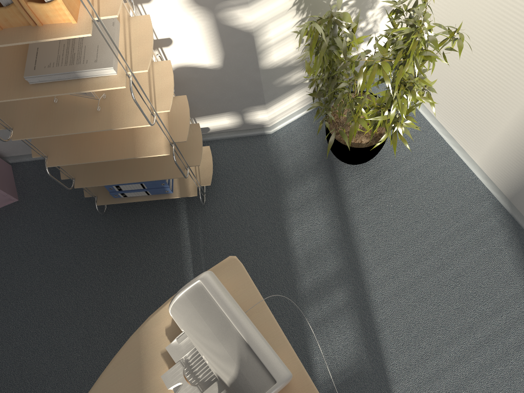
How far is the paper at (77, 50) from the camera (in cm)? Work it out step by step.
Edge pixels: (27, 55), (118, 45)
True size ≈ 31.1 cm
Apparent size = √((118 - 27)² + (55 - 45)²) = 92 px
Focal length ≈ 450 px
Depth = focal length × true size / apparent size = 450 × 31.1 / 92 = 152.1 cm
